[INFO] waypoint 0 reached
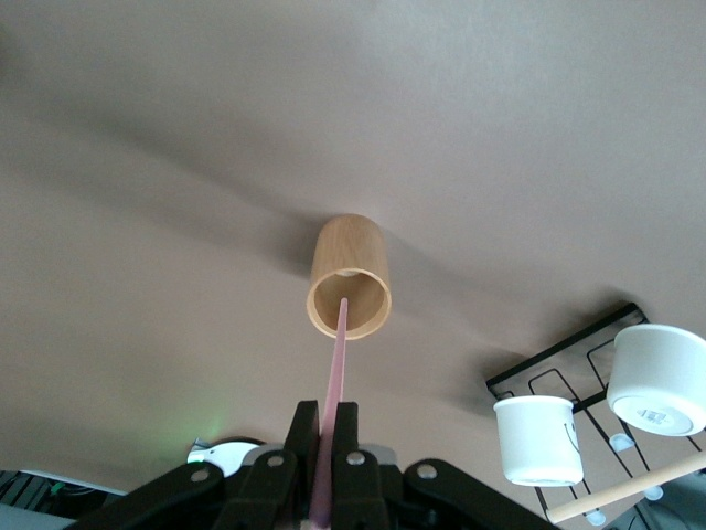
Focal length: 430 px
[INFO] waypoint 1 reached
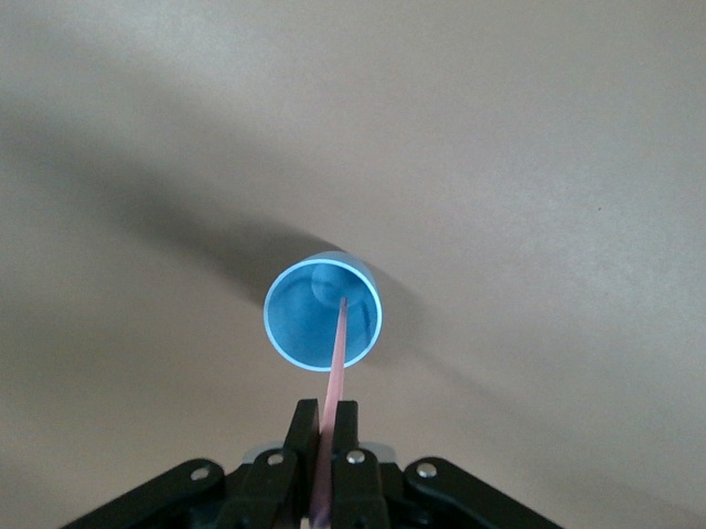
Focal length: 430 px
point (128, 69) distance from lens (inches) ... 14.2
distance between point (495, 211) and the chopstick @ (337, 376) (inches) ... 8.7
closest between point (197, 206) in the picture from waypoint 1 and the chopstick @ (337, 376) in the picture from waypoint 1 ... chopstick @ (337, 376) in the picture from waypoint 1
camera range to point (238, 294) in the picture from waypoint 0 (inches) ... 21.5
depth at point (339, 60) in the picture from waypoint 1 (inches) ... 13.6
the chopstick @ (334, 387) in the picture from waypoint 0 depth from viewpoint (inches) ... 8.0
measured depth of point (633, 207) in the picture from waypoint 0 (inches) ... 18.9
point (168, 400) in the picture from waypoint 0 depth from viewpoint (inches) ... 25.5
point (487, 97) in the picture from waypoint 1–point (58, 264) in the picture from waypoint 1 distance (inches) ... 16.2
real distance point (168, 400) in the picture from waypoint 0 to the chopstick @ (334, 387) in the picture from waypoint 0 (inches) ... 21.4
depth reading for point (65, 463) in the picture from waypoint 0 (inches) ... 28.7
